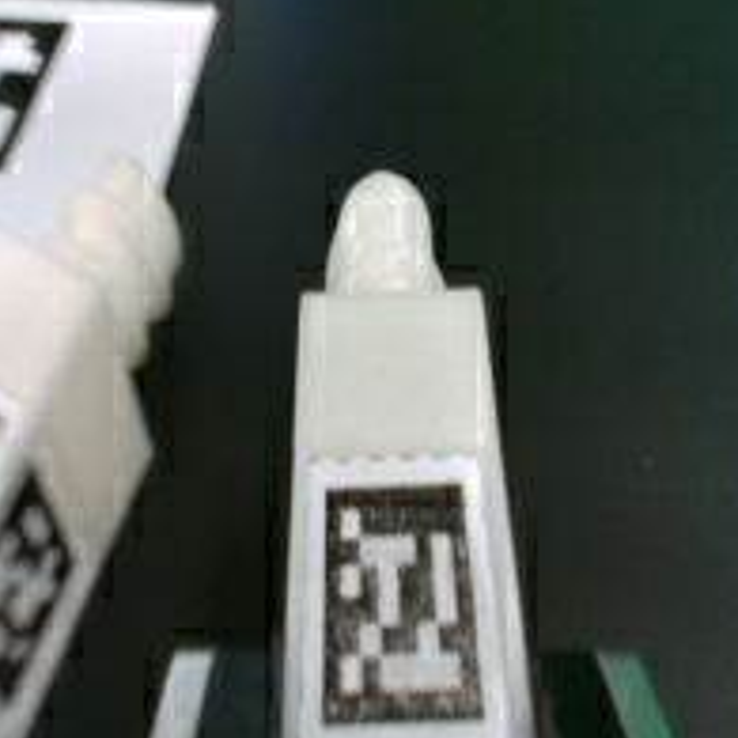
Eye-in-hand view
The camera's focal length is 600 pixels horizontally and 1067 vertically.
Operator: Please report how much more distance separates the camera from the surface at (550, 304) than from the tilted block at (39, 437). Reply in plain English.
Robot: Taking the tilted block at (39, 437) as the reference, the surface at (550, 304) is farther away by 4.6 centimetres.
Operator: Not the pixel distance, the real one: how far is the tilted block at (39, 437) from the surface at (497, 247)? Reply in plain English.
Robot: From the tilted block at (39, 437) to the surface at (497, 247) it is 11.1 centimetres.
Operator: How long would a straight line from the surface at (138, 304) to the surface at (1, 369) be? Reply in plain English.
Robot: Straight-line distance, the surface at (138, 304) to the surface at (1, 369): 3.0 centimetres.
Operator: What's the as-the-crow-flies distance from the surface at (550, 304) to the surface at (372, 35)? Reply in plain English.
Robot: The surface at (550, 304) and the surface at (372, 35) sit about 8.6 centimetres from each other.
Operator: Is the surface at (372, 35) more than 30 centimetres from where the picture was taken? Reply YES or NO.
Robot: NO
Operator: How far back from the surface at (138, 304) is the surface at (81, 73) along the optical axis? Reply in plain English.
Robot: The surface at (81, 73) is farther from the camera than the surface at (138, 304) by 6.5 centimetres.
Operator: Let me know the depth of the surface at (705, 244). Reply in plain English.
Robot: The range from the camera to the surface at (705, 244) is 16.0 centimetres.
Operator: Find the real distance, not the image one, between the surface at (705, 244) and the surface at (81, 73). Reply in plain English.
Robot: Between the surface at (705, 244) and the surface at (81, 73), the distance is 19.0 centimetres.
